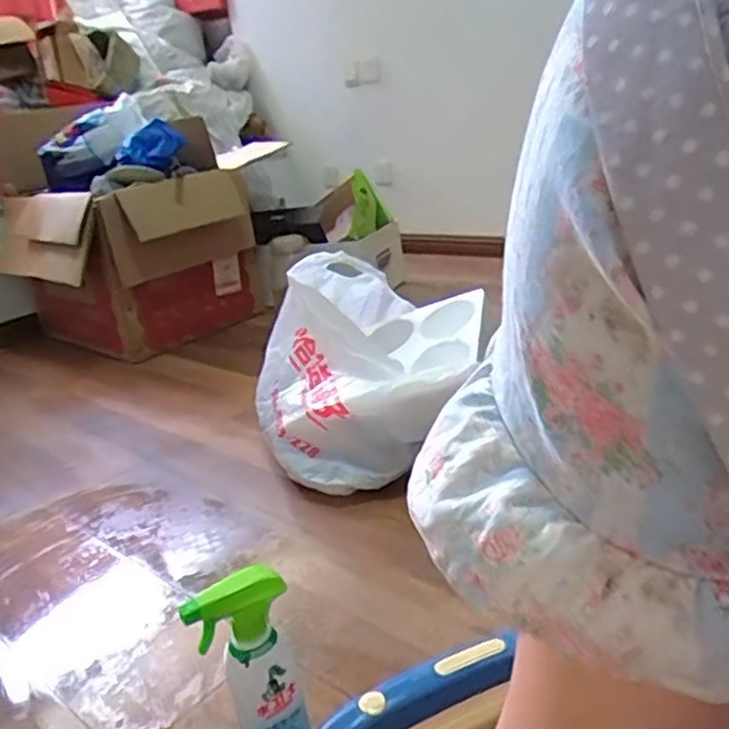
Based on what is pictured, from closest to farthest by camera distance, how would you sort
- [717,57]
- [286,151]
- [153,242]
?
[717,57] → [153,242] → [286,151]

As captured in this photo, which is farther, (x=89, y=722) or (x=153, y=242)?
(x=153, y=242)

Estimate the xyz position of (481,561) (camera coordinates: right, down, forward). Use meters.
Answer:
(0.032, 0.054, 0.186)

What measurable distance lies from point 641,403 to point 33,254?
195.7 cm

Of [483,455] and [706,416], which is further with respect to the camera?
[483,455]

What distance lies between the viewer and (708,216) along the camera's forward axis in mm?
134

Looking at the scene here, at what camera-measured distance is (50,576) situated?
1054 mm

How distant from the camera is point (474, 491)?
19.7 cm

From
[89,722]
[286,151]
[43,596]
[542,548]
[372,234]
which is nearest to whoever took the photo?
[542,548]

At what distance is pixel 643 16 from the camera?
14.2 centimetres

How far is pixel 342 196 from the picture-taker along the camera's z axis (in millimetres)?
2195

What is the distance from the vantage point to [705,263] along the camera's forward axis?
0.445 ft

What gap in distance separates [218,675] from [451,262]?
6.705 feet

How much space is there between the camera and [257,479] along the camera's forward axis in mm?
1258

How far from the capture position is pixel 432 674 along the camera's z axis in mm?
630

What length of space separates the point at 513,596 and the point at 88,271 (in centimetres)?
183.8

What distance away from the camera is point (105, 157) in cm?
193.6

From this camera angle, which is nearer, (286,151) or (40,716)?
(40,716)

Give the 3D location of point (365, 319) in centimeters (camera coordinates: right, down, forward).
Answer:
(0.3, -9.1, 136.3)

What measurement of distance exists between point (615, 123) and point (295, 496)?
3.543 ft

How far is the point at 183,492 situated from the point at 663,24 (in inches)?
47.09

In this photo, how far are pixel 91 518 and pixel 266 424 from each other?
34.2 centimetres

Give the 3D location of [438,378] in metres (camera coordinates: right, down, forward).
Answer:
(0.114, 0.022, 1.045)
